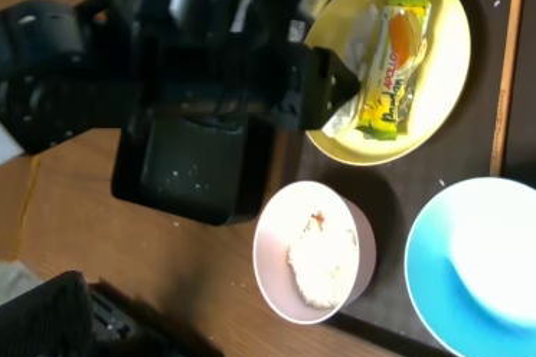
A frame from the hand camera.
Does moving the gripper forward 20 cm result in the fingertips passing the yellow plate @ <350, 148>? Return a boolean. false
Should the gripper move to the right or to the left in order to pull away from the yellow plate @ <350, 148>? left
